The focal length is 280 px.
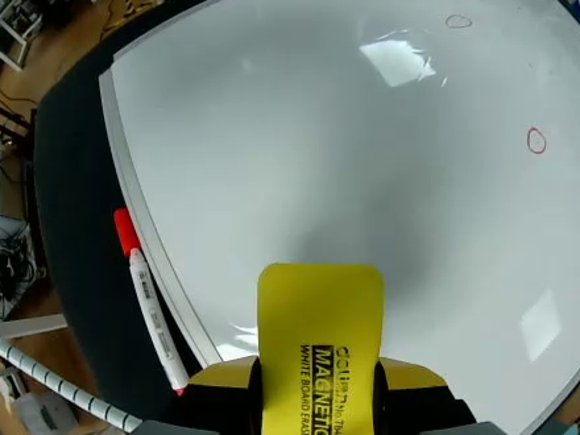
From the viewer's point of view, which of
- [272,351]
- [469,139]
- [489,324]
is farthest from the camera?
[469,139]

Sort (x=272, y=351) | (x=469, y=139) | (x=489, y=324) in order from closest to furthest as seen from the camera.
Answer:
(x=272, y=351)
(x=489, y=324)
(x=469, y=139)

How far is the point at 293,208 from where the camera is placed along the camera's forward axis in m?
0.189

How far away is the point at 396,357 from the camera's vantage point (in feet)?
0.542

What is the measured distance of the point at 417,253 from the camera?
6.99 inches

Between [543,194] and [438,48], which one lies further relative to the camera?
[438,48]

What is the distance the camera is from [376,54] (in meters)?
0.211

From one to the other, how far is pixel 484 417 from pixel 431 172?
217 millimetres

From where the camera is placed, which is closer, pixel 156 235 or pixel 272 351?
pixel 272 351

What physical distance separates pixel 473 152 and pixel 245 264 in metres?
0.200

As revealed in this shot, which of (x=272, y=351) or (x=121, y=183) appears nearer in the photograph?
(x=272, y=351)

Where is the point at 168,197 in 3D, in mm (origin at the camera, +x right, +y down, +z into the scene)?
(-93, -17, 198)

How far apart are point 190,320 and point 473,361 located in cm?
21.7

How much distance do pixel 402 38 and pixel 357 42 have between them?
4.8cm

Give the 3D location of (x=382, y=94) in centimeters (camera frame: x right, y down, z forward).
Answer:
(7.3, -10.2, 20.2)

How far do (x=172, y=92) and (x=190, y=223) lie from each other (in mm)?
124

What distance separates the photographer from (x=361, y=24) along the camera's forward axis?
0.720ft

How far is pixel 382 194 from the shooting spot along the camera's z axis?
7.36 inches

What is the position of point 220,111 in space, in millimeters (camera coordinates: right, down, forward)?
(-57, -85, 208)

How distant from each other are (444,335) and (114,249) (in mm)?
266

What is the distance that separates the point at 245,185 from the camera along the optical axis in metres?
0.194

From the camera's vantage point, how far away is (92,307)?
188mm

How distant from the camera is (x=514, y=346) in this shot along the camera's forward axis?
6.16 inches
